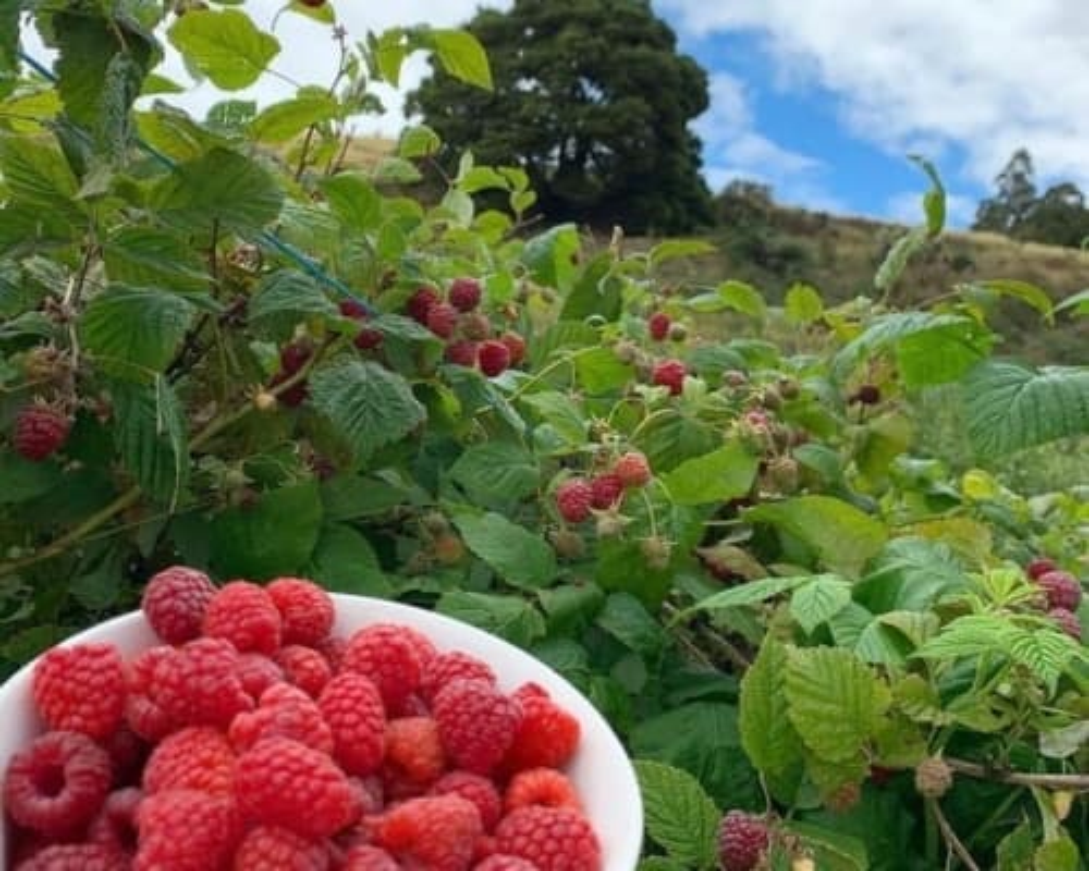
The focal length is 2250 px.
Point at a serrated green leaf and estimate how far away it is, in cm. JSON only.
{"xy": [833, 702], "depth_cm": 95.0}
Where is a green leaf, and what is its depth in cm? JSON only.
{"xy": [826, 530], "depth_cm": 111.0}
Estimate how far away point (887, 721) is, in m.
0.969
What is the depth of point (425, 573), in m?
1.120
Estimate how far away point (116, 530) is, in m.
1.054
